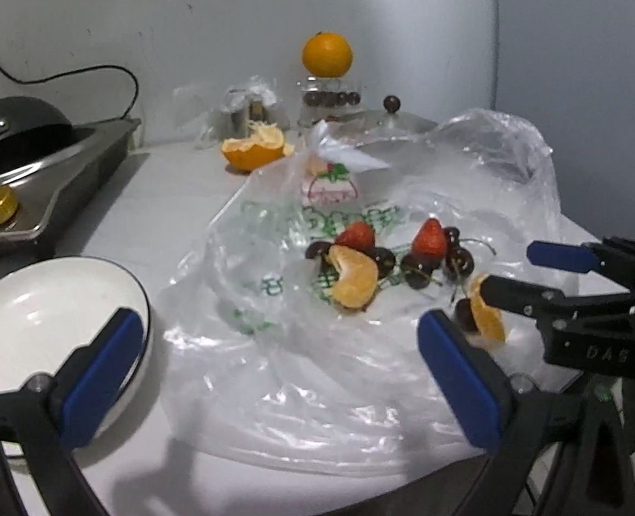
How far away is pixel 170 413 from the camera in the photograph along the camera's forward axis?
164mm

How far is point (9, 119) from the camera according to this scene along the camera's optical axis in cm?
30.1

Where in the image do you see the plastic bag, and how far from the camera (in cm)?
(281, 358), 20.6 cm

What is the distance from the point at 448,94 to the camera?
2.579 ft

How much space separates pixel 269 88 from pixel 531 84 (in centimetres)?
53.2

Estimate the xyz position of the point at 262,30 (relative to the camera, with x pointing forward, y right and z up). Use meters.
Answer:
(0.574, -0.104, 0.473)

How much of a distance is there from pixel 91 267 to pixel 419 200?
1.055 ft

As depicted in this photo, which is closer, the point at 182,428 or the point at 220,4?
the point at 182,428

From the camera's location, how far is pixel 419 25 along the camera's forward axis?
0.66m

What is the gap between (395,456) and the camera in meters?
0.15

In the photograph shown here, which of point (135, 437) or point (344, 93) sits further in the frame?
point (344, 93)

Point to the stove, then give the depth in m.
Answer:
(25, 199), 0.224 m

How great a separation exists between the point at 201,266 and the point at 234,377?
0.10 metres

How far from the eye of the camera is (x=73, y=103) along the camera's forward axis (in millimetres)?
511

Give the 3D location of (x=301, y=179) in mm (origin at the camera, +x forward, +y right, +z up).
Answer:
(308, -15, 74)

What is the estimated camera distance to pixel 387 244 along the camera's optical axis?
12.69 inches

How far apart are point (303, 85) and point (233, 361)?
54.4 centimetres

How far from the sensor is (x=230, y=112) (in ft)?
1.79

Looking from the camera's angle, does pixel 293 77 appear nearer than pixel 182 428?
No
